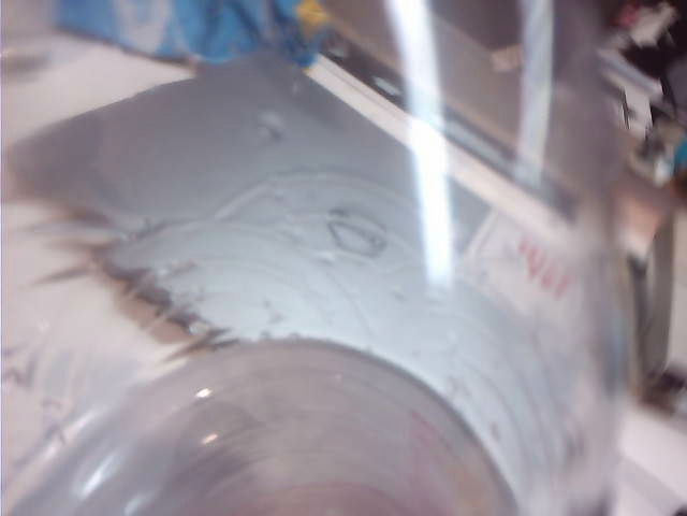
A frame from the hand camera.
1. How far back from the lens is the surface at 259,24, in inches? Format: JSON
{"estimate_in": 15.6}
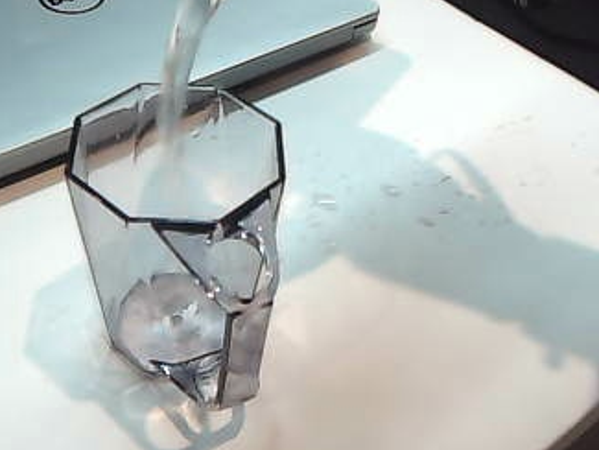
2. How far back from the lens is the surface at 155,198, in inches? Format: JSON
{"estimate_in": 13.6}
